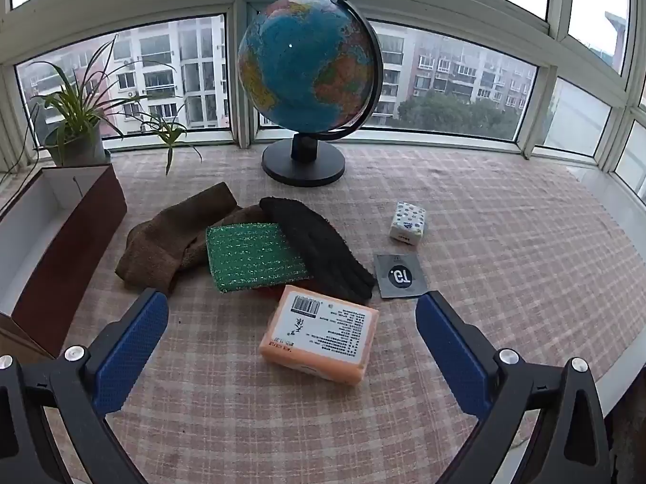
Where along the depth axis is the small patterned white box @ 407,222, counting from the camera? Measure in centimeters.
The depth of the small patterned white box @ 407,222 is 44.2 cm.
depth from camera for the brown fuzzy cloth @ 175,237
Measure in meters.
Seen from the camera, the brown fuzzy cloth @ 175,237 lies at a depth of 0.397 m.
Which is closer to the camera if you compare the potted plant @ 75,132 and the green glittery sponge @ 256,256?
Out of the potted plant @ 75,132 and the green glittery sponge @ 256,256, closest to the camera is the green glittery sponge.
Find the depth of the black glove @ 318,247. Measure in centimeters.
Measured from the camera, the black glove @ 318,247 is 36.1 cm away.
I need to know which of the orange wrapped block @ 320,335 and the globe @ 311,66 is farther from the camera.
Seen from the camera, of the orange wrapped block @ 320,335 and the globe @ 311,66 the further one is the globe.
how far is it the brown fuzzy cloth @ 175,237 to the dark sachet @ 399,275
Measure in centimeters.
The Euclidean distance from the brown fuzzy cloth @ 175,237 to the dark sachet @ 399,275 measures 32.3 cm.
